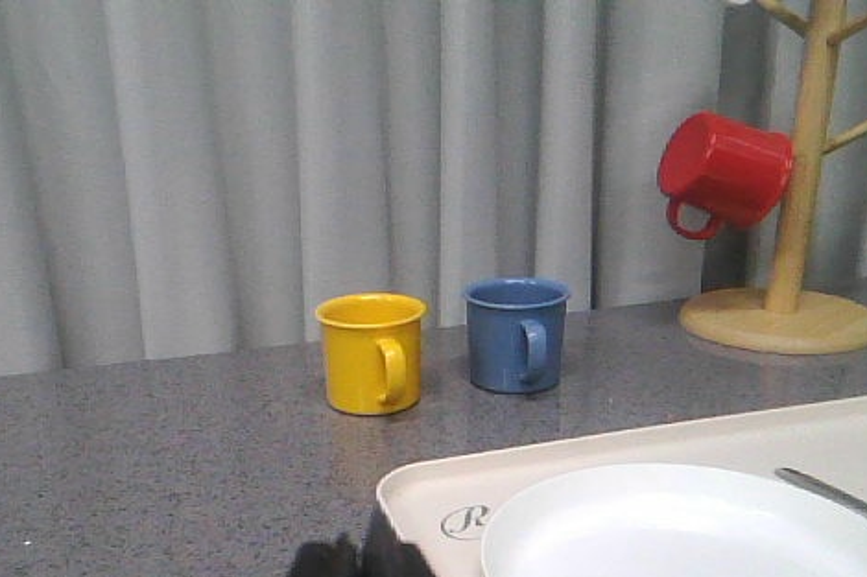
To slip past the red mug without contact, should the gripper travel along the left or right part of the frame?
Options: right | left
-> left
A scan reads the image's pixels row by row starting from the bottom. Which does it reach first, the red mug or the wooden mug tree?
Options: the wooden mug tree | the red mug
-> the wooden mug tree
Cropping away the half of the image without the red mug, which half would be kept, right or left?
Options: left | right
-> right
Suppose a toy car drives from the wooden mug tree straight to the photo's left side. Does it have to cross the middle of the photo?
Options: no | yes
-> yes
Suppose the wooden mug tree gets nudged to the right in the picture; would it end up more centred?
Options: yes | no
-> no
